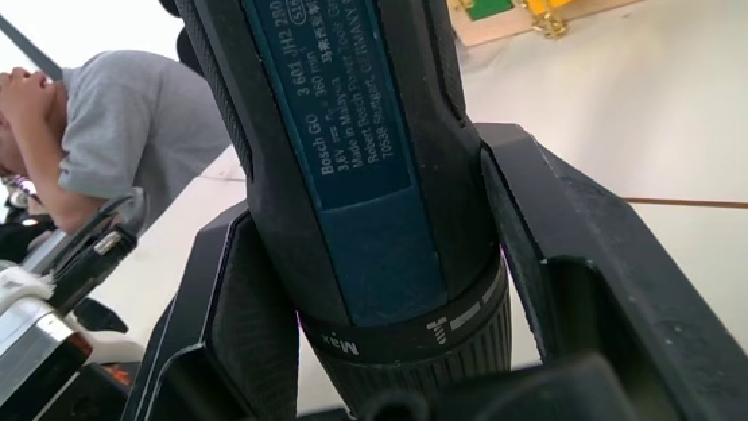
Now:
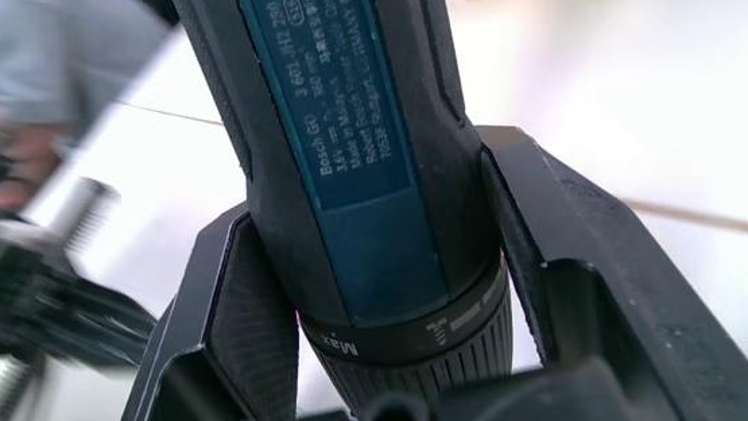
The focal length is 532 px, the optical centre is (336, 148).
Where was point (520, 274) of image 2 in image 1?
on the gripper
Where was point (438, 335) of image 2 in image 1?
on the gripper
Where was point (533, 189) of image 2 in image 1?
on the gripper
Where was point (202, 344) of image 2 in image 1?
on the gripper
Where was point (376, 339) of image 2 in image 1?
on the gripper
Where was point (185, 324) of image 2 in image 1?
on the gripper
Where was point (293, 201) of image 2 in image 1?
on the gripper
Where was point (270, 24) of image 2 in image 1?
moved
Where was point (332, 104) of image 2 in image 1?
moved
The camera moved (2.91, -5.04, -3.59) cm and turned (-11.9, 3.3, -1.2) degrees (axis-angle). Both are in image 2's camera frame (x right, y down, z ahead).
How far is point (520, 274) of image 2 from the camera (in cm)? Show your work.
In image 1: it moves with the camera, so can't triangulate
Depth ≈ 6.5 cm
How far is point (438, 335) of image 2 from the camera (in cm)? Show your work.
In image 1: it moves with the camera, so can't triangulate
Depth ≈ 7.8 cm
